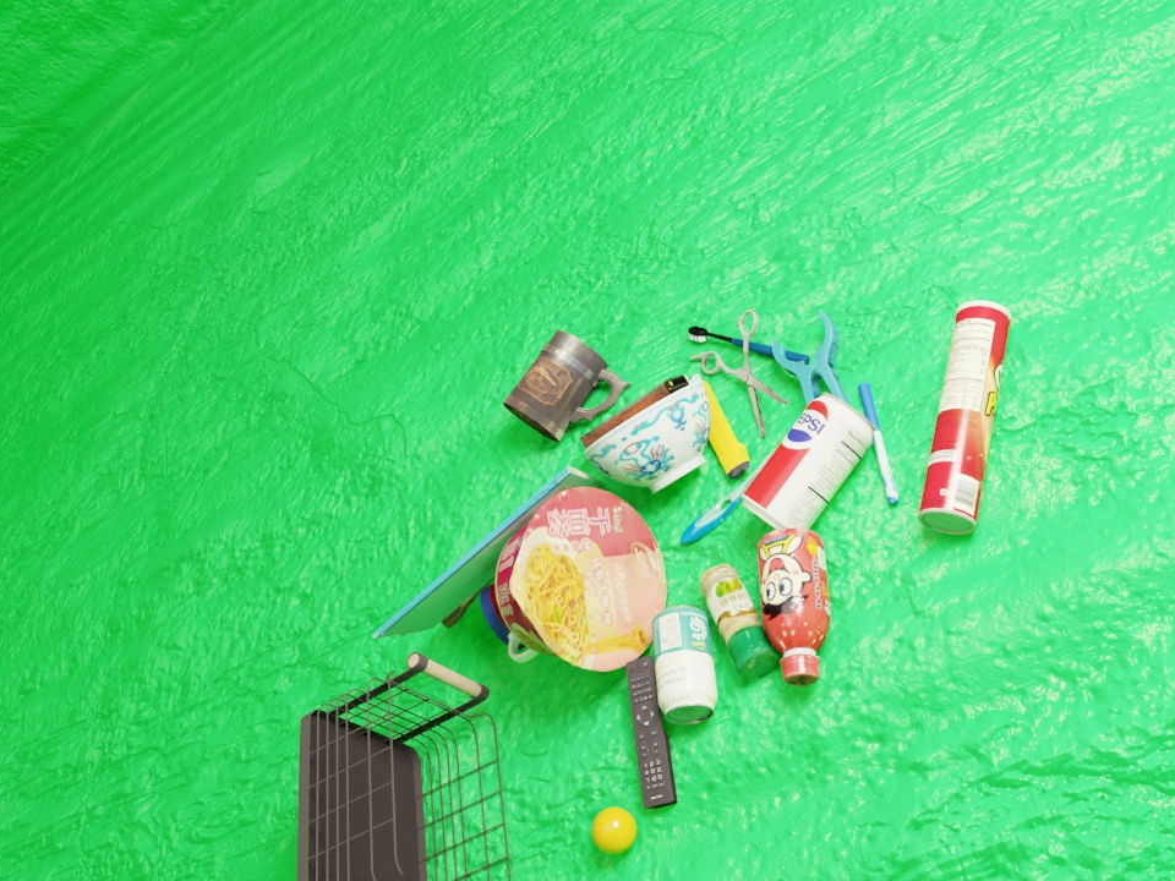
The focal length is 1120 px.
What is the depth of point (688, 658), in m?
1.019
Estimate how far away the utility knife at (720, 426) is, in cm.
119.7
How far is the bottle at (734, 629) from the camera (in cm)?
104.8
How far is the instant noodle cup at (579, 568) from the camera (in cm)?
110.5
